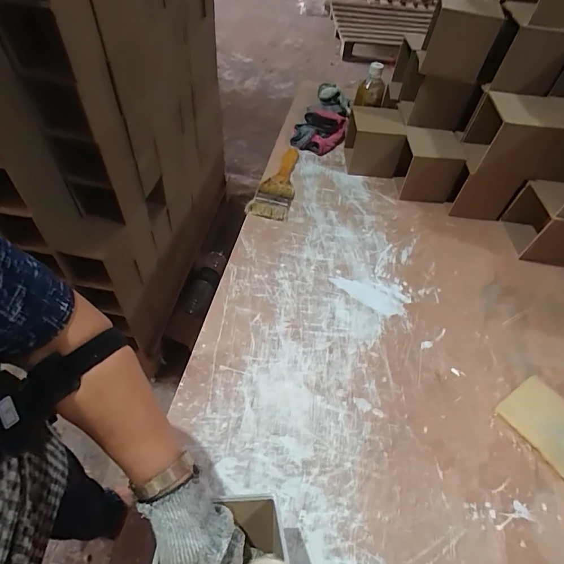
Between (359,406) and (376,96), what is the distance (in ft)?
2.388

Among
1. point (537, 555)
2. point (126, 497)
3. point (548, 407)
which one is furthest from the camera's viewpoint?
point (126, 497)

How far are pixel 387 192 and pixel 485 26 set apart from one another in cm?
33.4

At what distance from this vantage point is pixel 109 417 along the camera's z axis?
31.4 centimetres

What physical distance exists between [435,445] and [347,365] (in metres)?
0.157

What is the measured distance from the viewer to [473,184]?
2.539 feet

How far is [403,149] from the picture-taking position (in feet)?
2.652

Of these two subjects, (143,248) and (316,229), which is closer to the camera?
(316,229)

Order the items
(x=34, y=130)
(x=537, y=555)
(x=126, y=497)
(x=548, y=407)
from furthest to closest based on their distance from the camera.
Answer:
1. (x=126, y=497)
2. (x=34, y=130)
3. (x=548, y=407)
4. (x=537, y=555)

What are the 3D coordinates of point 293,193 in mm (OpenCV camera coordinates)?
(24, -191, 807)

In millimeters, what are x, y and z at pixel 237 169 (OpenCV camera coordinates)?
(-242, -615, 2040)

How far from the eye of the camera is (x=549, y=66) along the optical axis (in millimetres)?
673

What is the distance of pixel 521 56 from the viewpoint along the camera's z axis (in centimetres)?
66.9

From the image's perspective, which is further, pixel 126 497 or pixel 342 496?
pixel 126 497

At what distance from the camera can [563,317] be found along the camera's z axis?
0.671 meters

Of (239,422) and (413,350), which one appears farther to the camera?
(413,350)

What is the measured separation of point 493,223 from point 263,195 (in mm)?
506

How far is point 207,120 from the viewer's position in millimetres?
1392

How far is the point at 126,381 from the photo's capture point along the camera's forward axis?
0.327 meters

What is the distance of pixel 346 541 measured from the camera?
43.1cm

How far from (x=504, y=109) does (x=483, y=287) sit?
14.16 inches

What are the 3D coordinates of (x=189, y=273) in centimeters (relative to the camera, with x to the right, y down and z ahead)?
(-35.6, -3.4, 144.2)

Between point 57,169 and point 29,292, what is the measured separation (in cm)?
64.7
